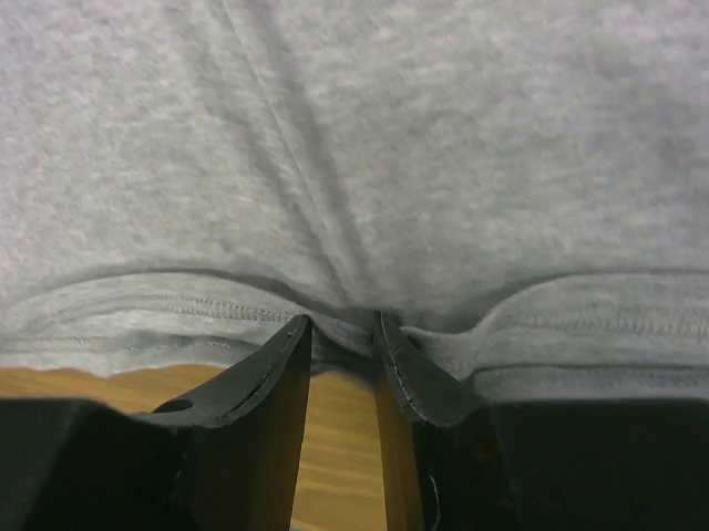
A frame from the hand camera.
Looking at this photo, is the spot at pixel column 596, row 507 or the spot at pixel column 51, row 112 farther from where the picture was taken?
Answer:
the spot at pixel column 51, row 112
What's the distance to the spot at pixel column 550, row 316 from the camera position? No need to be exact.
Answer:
roughly 14 centimeters
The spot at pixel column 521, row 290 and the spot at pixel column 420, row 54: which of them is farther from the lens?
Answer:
the spot at pixel column 521, row 290
